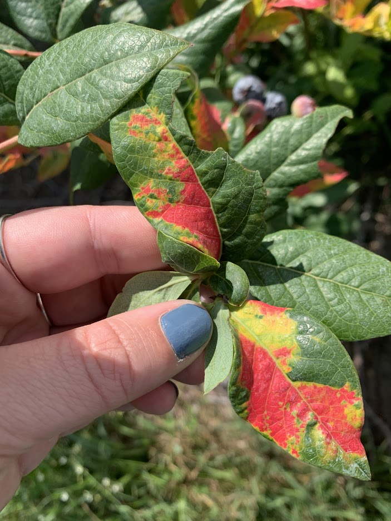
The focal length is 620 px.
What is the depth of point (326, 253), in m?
0.17
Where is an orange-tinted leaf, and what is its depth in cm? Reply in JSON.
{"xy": [297, 387], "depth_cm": 15.2}
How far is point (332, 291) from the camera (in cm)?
16.5
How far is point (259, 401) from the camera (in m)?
0.15
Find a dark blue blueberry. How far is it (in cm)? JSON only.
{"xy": [248, 89], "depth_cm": 22.2}
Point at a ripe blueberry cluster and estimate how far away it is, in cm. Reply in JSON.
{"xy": [270, 99], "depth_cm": 22.3}
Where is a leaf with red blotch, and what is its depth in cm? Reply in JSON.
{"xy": [185, 183], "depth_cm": 15.3}
